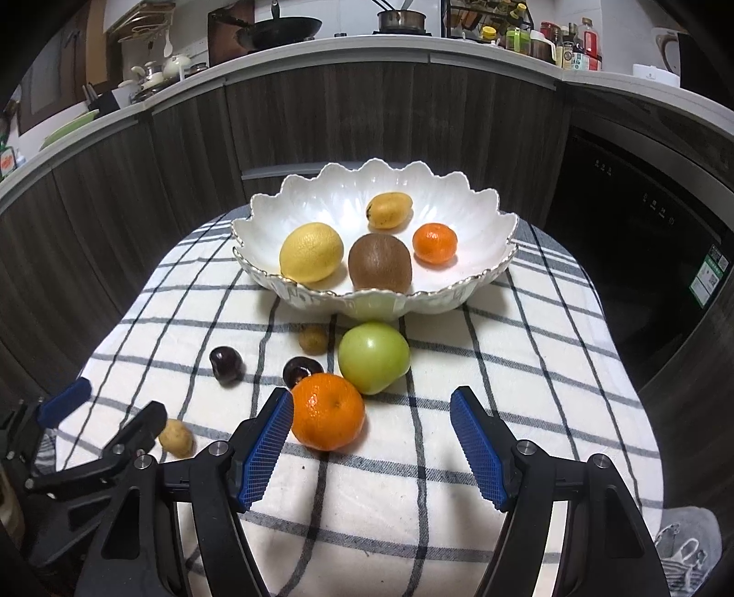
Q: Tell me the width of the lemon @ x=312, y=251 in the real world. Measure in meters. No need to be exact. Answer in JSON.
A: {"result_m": 0.06}
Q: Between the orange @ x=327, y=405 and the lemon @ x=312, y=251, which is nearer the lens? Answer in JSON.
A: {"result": "orange"}
